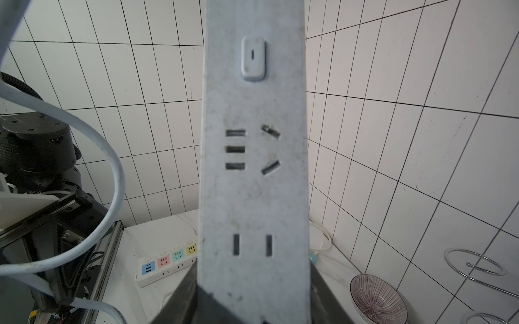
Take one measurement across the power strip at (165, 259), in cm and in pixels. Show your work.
Physical size ≈ 7.5 cm
Edges: (161, 251), (171, 273)
Size in the image = √((171 - 161)² + (273 - 251)²) = 24 px
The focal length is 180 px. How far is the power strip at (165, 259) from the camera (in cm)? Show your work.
Distance from the camera = focal length × physical size / size in the image = 180 × 7.5 / 24 = 56.2 cm
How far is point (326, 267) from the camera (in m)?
0.570
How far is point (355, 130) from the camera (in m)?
0.508
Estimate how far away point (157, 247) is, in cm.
63.3
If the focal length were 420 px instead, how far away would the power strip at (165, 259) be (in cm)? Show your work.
Distance from the camera = focal length × physical size / size in the image = 420 × 7.5 / 24 = 131.2 cm
